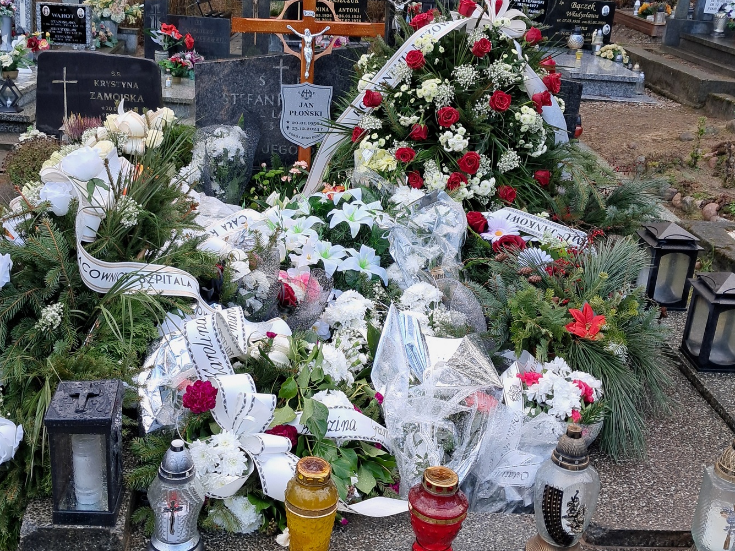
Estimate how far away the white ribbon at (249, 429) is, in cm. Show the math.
Endpoints: (222, 374), (227, 495)
True size ≈ 25.2 cm
Apparent size = √((227 - 222)² + (495 - 374)²) = 121 px
Focal length ≈ 880 px
Distance from the camera = focal length · true size / apparent size = 880 · 25.2 / 121 = 183.3 cm
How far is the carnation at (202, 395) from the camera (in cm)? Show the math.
Endpoints: (182, 397), (216, 397)
True size ≈ 7.1 cm
Apparent size = 216 - 182 = 34 px
Distance from the camera = focal length · true size / apparent size = 880 · 7.1 / 34 = 183.8 cm
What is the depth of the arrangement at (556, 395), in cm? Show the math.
Endpoints: (522, 390), (602, 390)
True size ≈ 17.6 cm
Apparent size = 602 - 522 = 80 px
Distance from the camera = focal length · true size / apparent size = 880 · 17.6 / 80 = 193.6 cm
